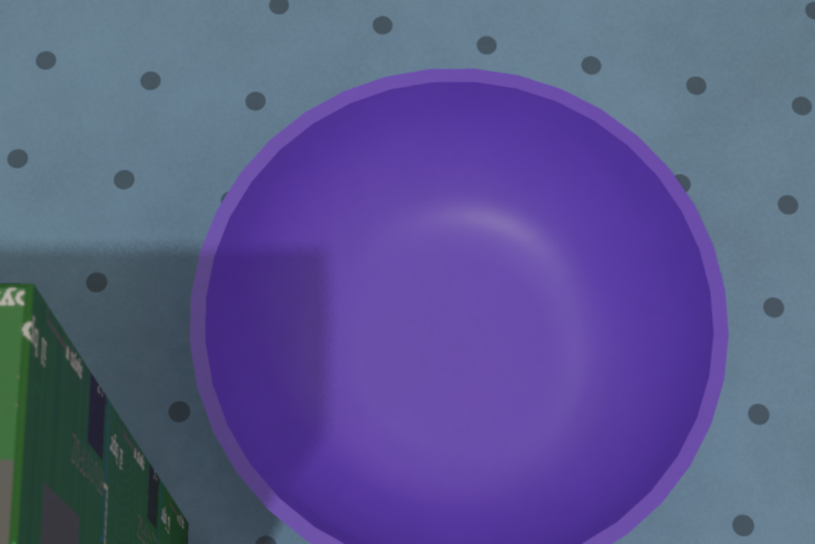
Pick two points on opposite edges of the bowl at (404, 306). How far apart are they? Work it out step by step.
True size: about 10.6 cm
Edges: (191, 306), (726, 306)
Apparent size = 726 - 191 = 535 px
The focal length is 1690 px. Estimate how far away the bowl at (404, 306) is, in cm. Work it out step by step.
Depth = focal length * true size / apparent size = 1690 * 10.6 / 535 = 33.5 cm
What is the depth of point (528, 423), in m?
0.36
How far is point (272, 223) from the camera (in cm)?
35.3
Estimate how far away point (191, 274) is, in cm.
36.9
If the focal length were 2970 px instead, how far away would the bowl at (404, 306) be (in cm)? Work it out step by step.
Depth = focal length * true size / apparent size = 2970 * 10.6 / 535 = 58.8 cm
